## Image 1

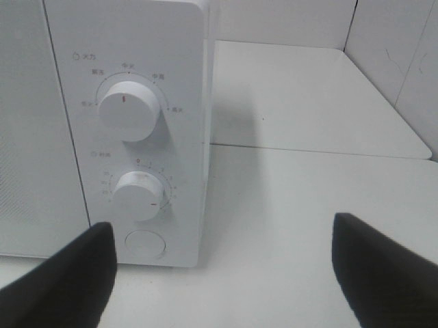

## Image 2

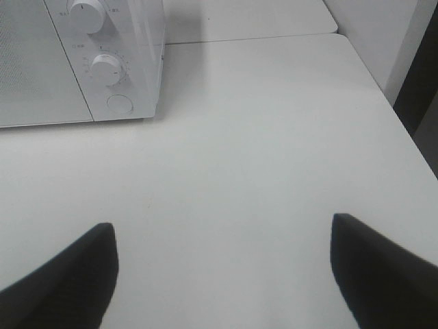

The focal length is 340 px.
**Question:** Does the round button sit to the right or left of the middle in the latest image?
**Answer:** left

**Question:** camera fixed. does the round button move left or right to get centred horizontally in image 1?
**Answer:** right

